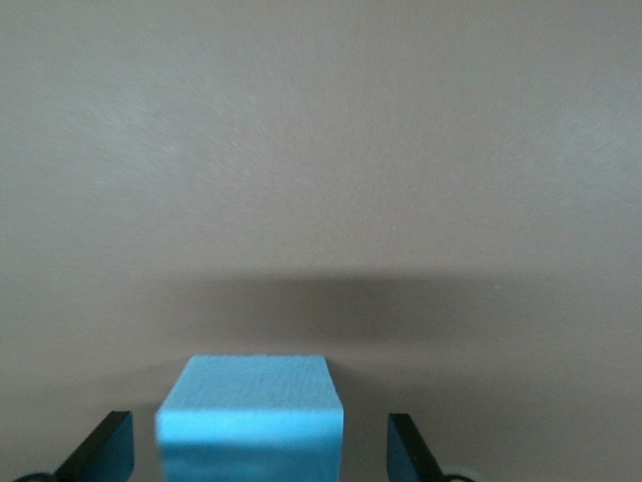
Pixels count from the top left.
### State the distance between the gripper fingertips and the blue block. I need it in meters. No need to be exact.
Roughly 0.03 m.

